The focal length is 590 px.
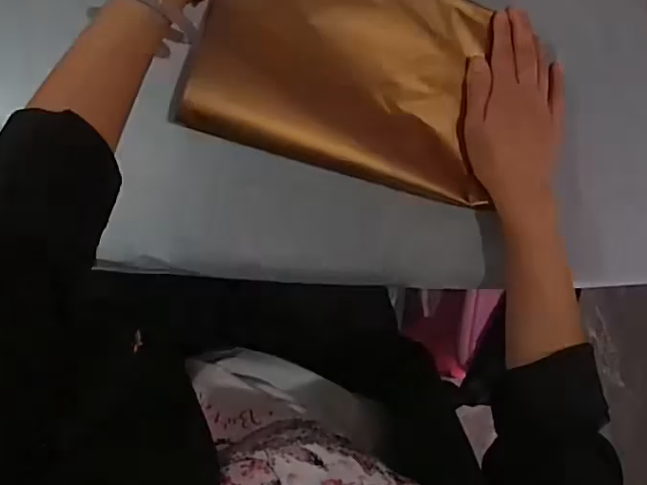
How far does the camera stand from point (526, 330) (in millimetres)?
446

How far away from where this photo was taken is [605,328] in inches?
43.85

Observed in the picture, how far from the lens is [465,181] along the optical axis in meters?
0.46

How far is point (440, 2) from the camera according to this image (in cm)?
44.3

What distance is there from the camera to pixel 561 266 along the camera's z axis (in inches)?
17.20

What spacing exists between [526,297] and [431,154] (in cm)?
13.7

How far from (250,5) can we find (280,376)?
0.31 m

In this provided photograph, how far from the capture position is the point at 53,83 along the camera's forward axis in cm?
29.9

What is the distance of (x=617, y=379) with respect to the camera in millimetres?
1108

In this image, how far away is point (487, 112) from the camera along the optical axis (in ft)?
1.45

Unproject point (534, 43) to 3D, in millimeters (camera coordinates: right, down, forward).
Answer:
(180, -162, 448)

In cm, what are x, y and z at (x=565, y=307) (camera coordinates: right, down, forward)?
(19.5, 5.7, 44.3)

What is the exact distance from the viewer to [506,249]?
1.481 feet

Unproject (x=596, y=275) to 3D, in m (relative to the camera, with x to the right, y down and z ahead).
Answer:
(0.262, 0.039, 0.520)
